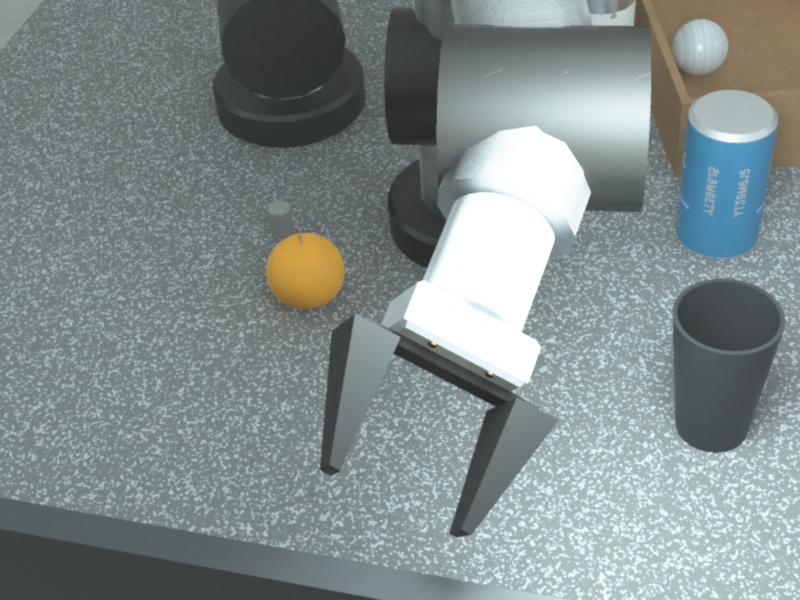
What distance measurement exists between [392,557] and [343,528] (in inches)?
1.62

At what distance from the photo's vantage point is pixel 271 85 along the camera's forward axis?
3.757 ft

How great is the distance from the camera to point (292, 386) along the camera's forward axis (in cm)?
96.3

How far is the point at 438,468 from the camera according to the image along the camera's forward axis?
0.898 meters

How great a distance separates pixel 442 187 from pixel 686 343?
0.730ft

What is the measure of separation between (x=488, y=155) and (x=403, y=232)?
36.0 centimetres

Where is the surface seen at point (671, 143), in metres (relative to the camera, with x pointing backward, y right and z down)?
(-1.119, 0.234, -0.135)

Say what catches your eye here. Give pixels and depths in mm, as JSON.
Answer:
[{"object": "ball", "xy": [699, 47], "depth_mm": 1187}, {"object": "can", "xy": [725, 173], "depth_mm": 975}]

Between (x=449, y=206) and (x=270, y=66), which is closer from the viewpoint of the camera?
(x=449, y=206)

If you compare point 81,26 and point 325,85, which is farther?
point 81,26

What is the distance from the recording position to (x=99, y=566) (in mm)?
715

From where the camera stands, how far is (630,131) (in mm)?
681

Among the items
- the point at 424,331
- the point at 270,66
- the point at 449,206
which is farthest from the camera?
the point at 270,66

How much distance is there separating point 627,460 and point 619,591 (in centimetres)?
10.7

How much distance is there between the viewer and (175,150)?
1.190 m

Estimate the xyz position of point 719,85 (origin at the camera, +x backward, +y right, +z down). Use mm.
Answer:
(-1208, 297, -199)

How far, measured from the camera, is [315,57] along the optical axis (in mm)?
1133

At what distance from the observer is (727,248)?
1.024 m
